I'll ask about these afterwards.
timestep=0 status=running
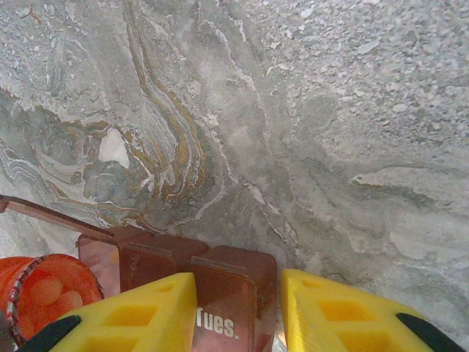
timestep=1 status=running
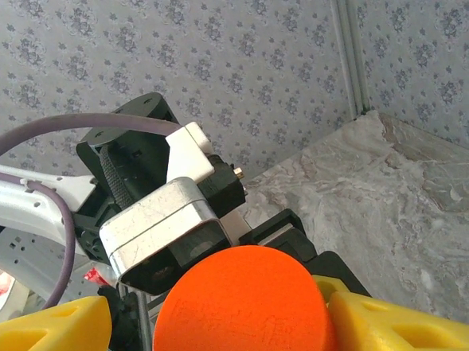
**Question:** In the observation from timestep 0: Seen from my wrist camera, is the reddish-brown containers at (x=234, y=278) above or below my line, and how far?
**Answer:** Go 0.6 centimetres up.

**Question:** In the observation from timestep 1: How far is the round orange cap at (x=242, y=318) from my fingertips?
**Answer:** 1.3 centimetres in a straight line.

